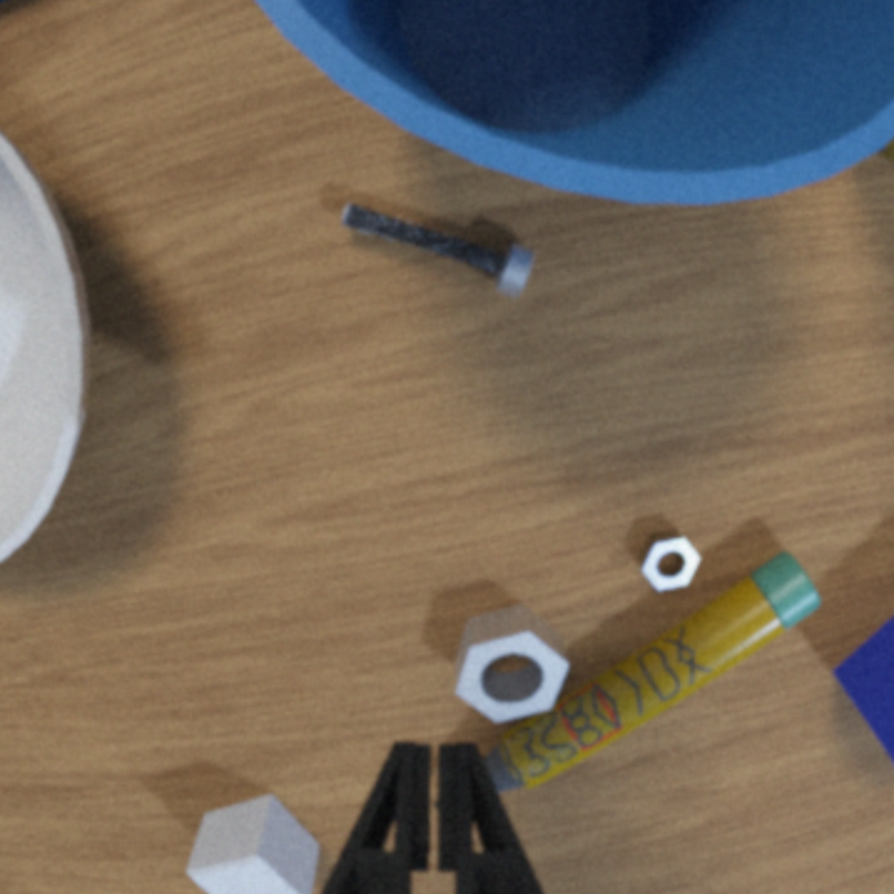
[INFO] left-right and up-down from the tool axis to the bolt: 10 millimetres to the right, 70 millimetres up
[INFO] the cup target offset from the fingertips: 40 millimetres to the right, 122 millimetres up, 68 millimetres forward
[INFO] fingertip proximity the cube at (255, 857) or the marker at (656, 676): the marker
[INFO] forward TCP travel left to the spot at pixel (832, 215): 74 millimetres
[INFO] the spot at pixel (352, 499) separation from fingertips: 81 millimetres
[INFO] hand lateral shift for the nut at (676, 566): 62 millimetres to the right
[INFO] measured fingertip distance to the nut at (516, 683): 86 millimetres
